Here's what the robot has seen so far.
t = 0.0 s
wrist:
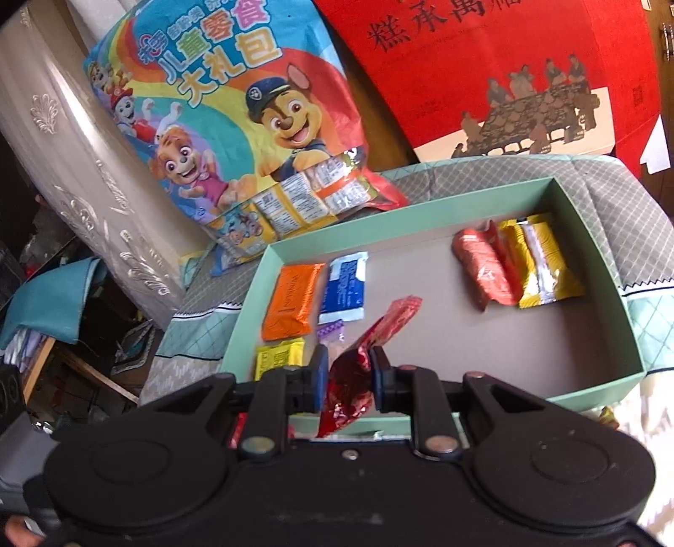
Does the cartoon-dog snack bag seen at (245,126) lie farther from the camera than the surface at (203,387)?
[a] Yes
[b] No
a
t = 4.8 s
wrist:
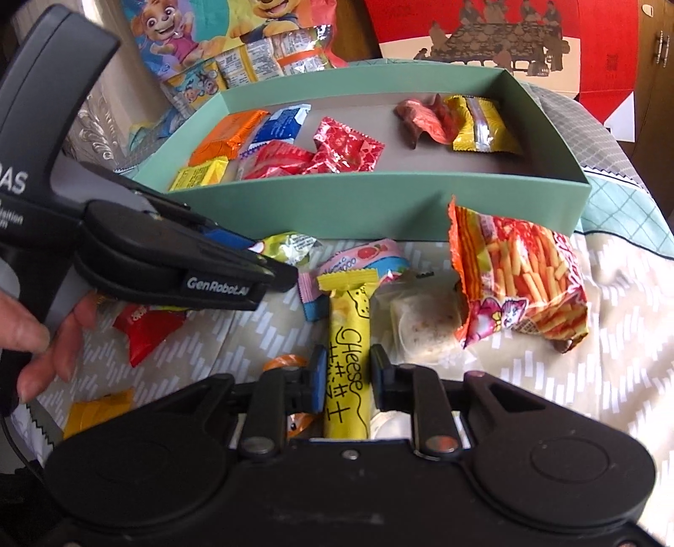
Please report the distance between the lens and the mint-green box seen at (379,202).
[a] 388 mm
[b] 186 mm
b
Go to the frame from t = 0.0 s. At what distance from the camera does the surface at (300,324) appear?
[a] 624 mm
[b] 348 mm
b
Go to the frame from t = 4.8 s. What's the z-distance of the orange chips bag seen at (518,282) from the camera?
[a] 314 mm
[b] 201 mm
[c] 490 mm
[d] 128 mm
d
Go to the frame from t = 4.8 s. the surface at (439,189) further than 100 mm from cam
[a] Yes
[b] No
a
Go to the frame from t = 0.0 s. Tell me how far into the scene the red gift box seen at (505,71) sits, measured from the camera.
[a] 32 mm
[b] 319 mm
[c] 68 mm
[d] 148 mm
b
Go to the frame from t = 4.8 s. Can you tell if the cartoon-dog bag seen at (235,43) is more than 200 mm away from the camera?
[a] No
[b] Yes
b
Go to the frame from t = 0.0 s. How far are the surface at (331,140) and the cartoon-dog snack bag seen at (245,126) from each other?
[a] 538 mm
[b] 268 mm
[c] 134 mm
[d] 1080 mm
c
